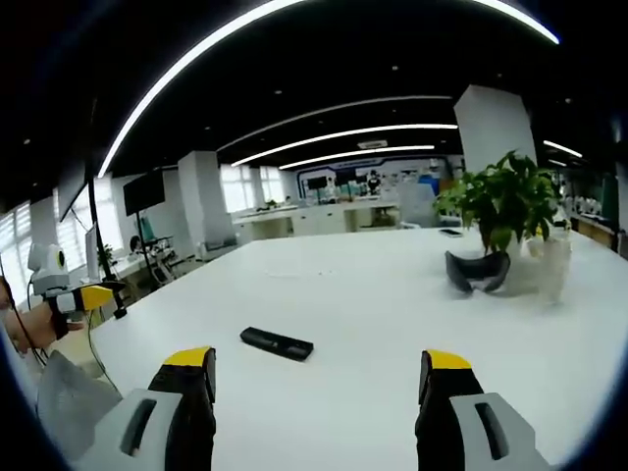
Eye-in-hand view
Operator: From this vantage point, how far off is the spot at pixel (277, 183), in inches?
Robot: 184.9
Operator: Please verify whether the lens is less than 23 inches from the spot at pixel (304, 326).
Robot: yes
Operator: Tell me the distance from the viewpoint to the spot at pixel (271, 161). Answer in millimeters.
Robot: 4464
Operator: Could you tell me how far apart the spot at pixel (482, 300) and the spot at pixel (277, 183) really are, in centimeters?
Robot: 485.0
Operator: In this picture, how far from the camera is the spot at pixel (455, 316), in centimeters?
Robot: 31.9
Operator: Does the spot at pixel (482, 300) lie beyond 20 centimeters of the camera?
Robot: yes
